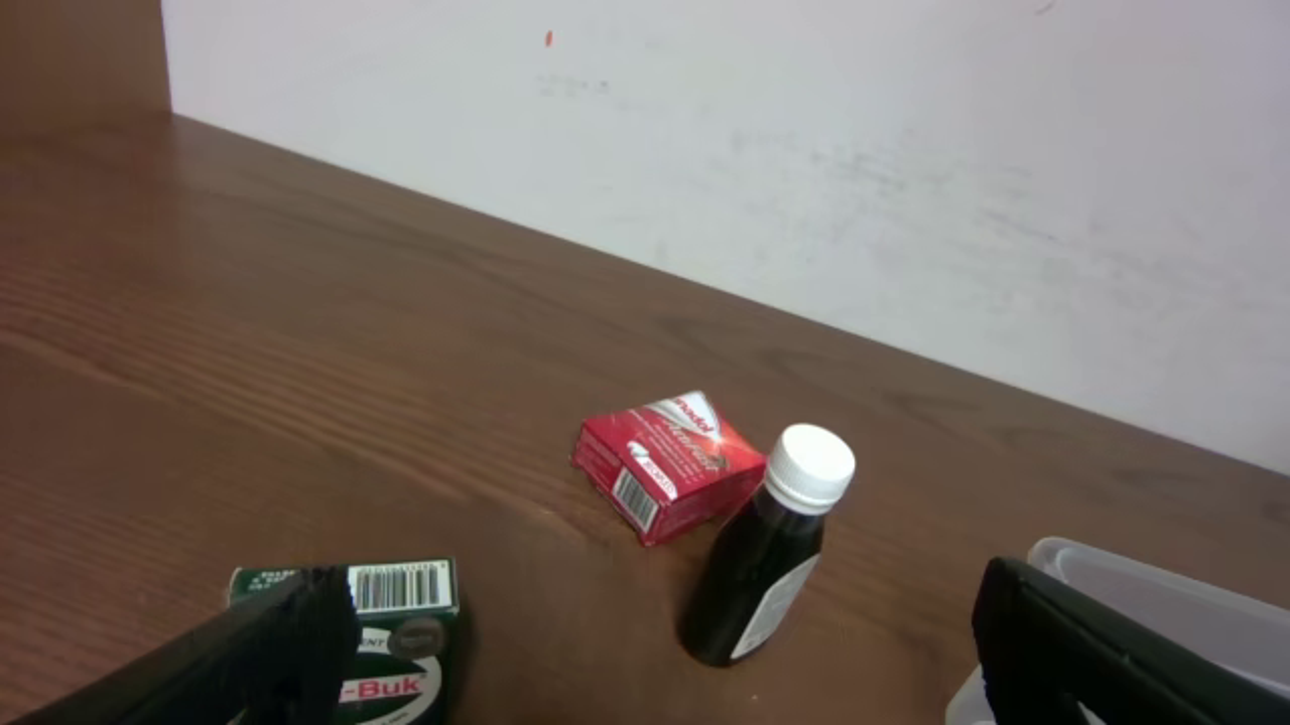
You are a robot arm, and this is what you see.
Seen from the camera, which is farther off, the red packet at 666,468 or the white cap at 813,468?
the red packet

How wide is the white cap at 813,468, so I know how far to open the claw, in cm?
about 3.0 cm

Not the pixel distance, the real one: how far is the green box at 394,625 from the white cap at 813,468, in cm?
about 15.1 cm

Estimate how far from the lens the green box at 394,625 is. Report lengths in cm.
about 20.2 cm

